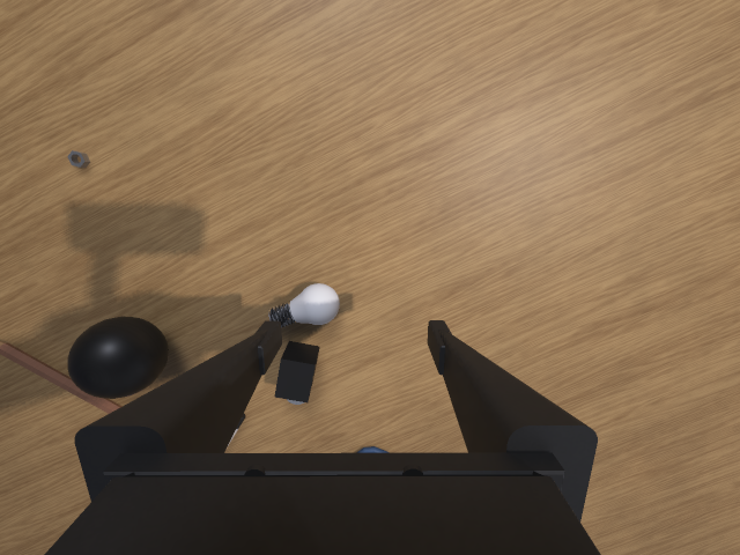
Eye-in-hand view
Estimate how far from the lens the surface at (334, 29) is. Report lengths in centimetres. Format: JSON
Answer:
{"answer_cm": 20.5}
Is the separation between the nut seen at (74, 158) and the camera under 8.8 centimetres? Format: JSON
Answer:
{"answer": false}
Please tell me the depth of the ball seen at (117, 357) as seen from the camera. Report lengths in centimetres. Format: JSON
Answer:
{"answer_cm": 20.7}
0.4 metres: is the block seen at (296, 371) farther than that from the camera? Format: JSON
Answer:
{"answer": false}
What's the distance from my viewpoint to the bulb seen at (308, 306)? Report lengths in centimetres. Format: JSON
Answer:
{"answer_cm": 22.4}
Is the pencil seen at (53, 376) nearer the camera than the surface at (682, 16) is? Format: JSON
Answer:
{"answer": false}
